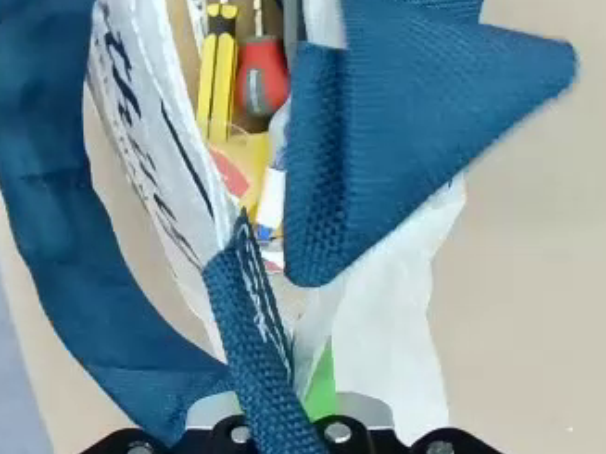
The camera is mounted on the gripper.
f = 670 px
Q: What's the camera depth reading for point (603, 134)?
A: 45.1 centimeters
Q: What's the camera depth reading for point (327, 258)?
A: 11.8 centimeters
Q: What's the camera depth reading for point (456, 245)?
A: 47.1 centimeters
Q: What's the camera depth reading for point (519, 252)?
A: 47.1 centimeters
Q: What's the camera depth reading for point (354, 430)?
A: 11.1 centimeters
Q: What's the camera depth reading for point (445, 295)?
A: 47.9 centimeters
